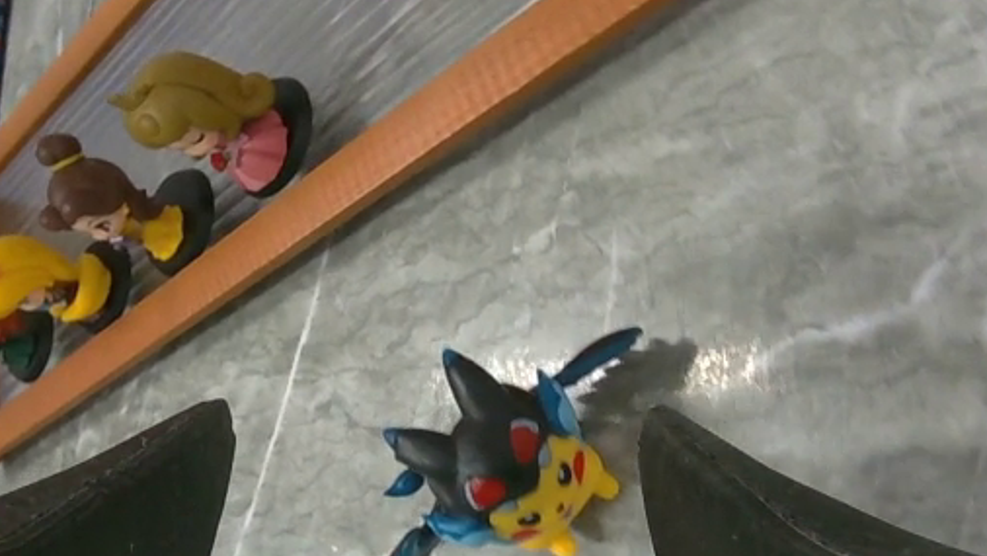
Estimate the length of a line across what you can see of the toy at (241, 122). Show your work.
Actual span ≈ 6.0 cm
Endpoints: (137, 75), (304, 151)
Span in pixels = √((304 - 137)² + (151 - 75)²) = 183 px
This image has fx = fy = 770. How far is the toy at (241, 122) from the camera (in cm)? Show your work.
Depth = focal length · actual span / span in pixels = 770 · 6.0 / 183 = 25.2 cm
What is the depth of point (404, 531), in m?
0.262
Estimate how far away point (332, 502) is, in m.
0.284
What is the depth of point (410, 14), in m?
0.283
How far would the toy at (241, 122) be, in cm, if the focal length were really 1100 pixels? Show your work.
Depth = focal length · actual span / span in pixels = 1100 · 6.0 / 183 = 36.1 cm
